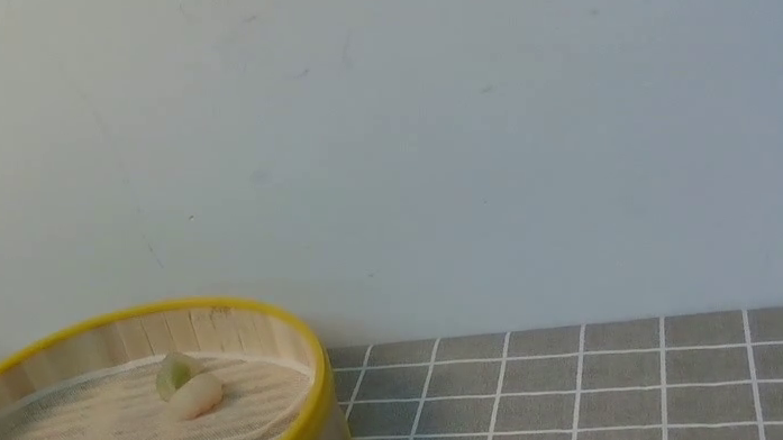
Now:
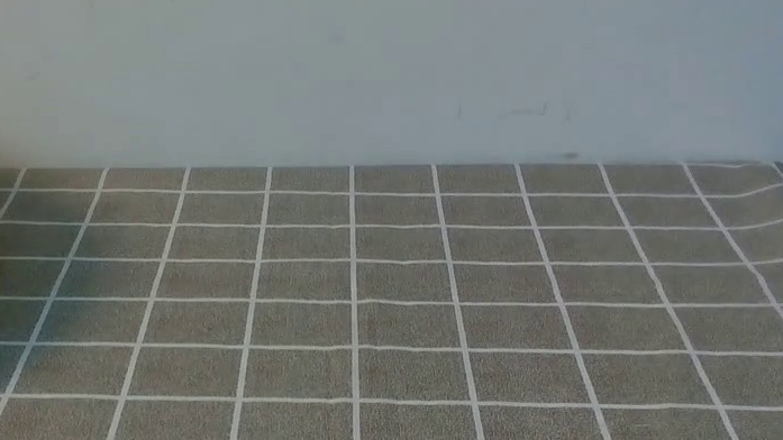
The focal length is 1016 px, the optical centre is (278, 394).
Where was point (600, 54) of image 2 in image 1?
out of view
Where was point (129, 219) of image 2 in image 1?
[459, 391]
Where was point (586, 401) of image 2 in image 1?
out of view
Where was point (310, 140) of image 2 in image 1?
[620, 298]
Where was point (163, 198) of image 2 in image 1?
[487, 367]
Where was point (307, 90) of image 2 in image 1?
[613, 258]
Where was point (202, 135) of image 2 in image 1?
[519, 303]
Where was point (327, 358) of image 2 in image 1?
out of view
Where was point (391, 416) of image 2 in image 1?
out of view
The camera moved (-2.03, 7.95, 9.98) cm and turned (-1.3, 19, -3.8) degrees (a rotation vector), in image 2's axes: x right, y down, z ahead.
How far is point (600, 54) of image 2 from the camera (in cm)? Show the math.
Match in image 1: out of view, so can't triangulate
Depth by eye: about 56.7 cm
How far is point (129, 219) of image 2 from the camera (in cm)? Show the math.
Match in image 1: (459, 391)
Lens distortion: small
Corrected for the turn = (459, 391) rotated by (1.3, -19, 3.8) degrees = (120, 369)
Shift in y = 369 - 219 = 150 px
Pixels from centre = 369 - 394 = -25 px
Depth = (focal length * move down - pixels from centre * move ahead) / shift = (1016 * 7.95 - (-25) * 9.98) / 150 = (8077.2 - (-249.5)) / 150 = 8326.7 / 150 = 55.5 cm
